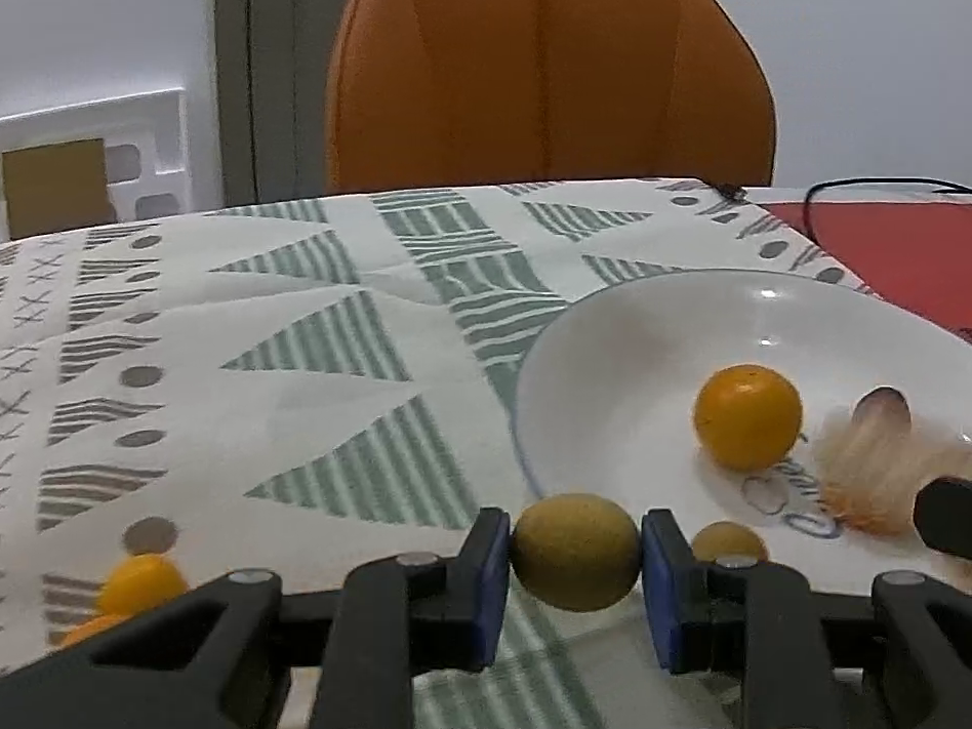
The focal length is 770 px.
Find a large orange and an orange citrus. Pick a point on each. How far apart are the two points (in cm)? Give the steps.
Large orange: pixel (748, 408), depth ≈ 25.6 cm
Orange citrus: pixel (138, 584), depth ≈ 17.8 cm
Gap in the image plane ≈ 18.5 cm
Depth gap = 25.6 - 17.8 = 7.8 cm
Total distance = sqrt(gap in the image plane^2 + depth gap^2) = sqrt(18.5^2 + 7.8^2) = 20.1 cm
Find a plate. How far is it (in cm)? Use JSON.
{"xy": [612, 376], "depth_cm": 28.2}
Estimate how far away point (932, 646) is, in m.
0.075
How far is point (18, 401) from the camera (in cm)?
25.4
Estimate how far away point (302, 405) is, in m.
0.276
